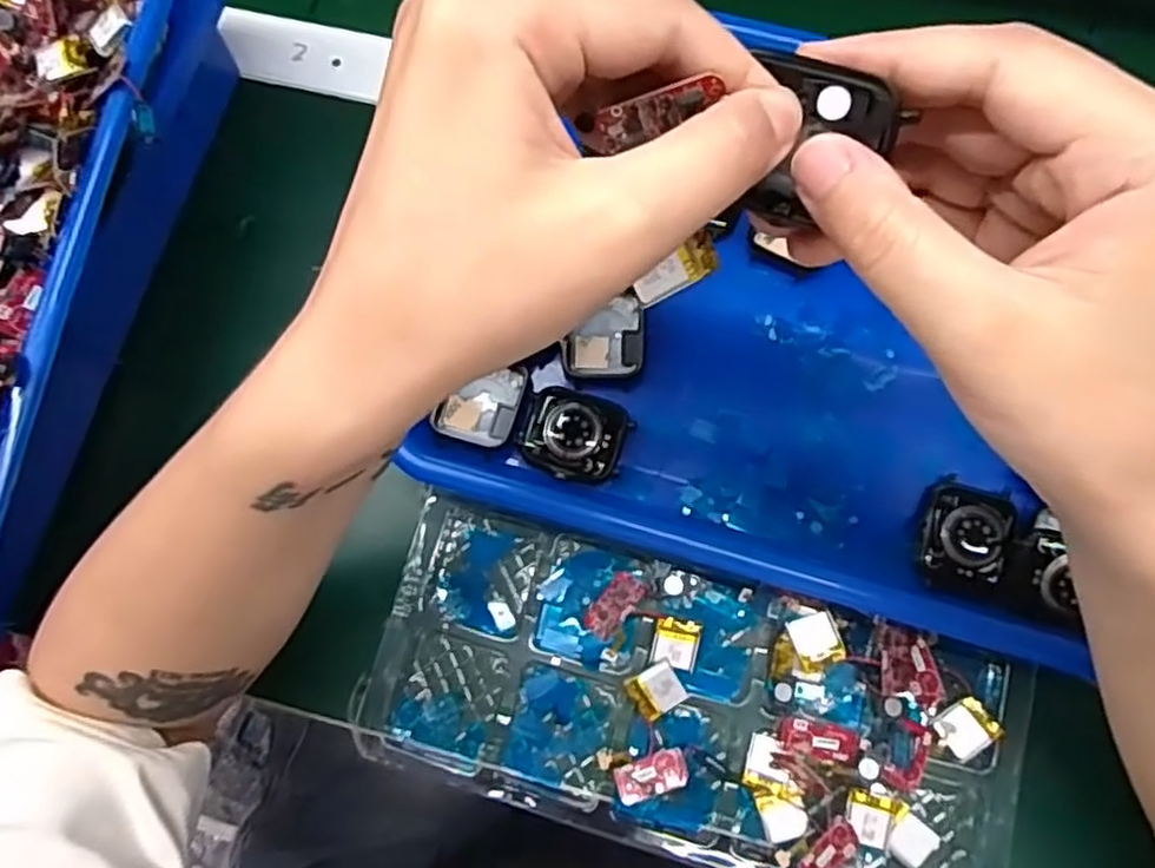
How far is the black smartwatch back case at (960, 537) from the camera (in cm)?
32.6
